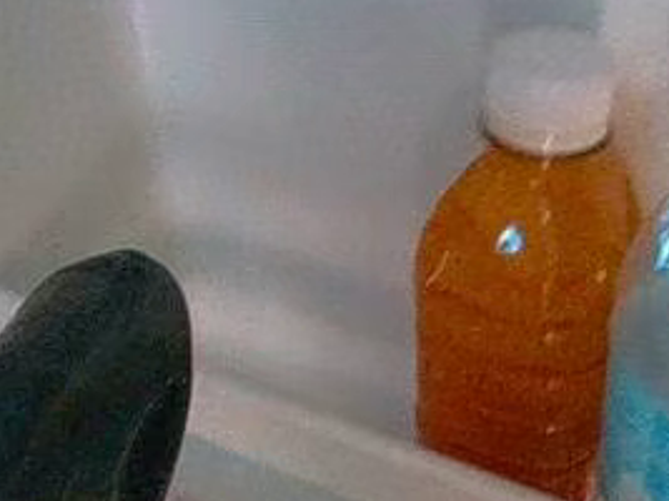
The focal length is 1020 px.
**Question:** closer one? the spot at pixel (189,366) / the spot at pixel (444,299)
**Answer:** The spot at pixel (189,366).

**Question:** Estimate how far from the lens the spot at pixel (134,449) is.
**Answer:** About 3.3 inches.

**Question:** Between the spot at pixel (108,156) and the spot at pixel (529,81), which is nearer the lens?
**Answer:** The spot at pixel (529,81).

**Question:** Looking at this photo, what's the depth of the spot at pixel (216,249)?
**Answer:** About 12.8 inches.

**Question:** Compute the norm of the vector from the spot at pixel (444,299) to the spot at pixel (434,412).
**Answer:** About 1.3 inches.

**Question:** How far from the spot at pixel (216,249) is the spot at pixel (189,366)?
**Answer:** About 8.9 inches.

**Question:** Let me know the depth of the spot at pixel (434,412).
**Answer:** About 9.8 inches.

